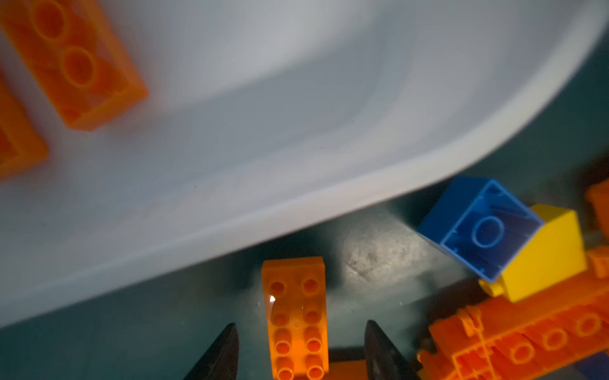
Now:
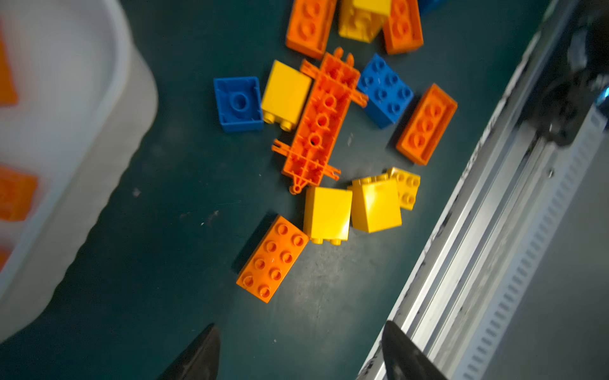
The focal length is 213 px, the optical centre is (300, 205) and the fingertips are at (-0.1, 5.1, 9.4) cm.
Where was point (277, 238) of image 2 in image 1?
out of view
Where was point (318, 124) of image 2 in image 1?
[545, 339]
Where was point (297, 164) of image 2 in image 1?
[475, 360]
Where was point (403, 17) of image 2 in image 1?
out of view
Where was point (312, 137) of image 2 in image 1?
[521, 346]
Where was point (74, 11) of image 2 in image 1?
out of view
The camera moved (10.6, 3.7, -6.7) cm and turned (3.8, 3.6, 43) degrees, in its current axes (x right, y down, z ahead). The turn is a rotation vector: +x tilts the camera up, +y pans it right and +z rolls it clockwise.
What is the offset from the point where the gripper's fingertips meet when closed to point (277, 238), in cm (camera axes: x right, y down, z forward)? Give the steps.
In image 1: out of view, so can't triangulate
Depth ≈ 17.7 cm
Right of the camera ≈ -1.9 cm
Down from the camera ≈ 2.5 cm
From the fingertips = (right, down, depth) - fingertips = (-1.9, 2.5, 17.7) - (-0.1, 5.1, 9.4) = (-1.8, -2.6, 8.3) cm
Would closing now pinch that exact spot? no
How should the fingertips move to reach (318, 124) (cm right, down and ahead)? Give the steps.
In image 1: (545, 339)
Lens distortion: small
Corrected for the turn = (545, 339) rotated by (-3.8, -3.6, -43) degrees = (547, 157)
Disparity in x = 547 - 318 = 229 px
Pixels from centre = 547 - 300 = 247 px
Depth = (focal length × move right - pixels from centre × move ahead) / disparity = (213 × 10.6 - 247 × (-6.7)) / 229 = (2257.8 - (-1654.9)) / 229 = 3912.7 / 229 = 17.1 cm
Right of the camera ≈ 1.4 cm
Down from the camera ≈ -6.1 cm
From the fingertips = (right, down, depth) - fingertips = (1.4, -6.1, 17.1) - (-0.1, 5.1, 9.4) = (1.5, -11.2, 7.7) cm
Would closing now pinch that exact spot? no
